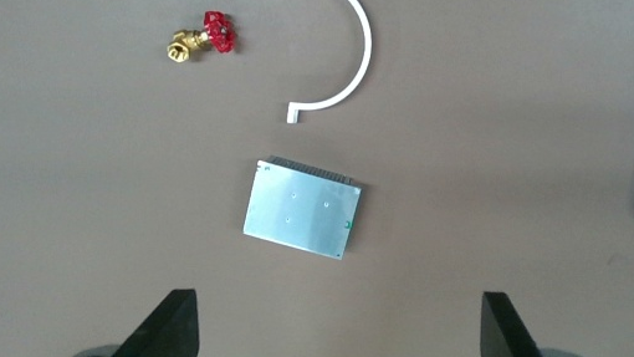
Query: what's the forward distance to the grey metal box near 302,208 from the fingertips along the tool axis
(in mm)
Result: Close to 427 millimeters.
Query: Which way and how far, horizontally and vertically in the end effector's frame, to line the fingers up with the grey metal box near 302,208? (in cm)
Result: Move the gripper 7.3 centimeters left and 6.5 centimeters down.
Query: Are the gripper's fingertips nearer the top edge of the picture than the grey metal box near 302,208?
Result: No.
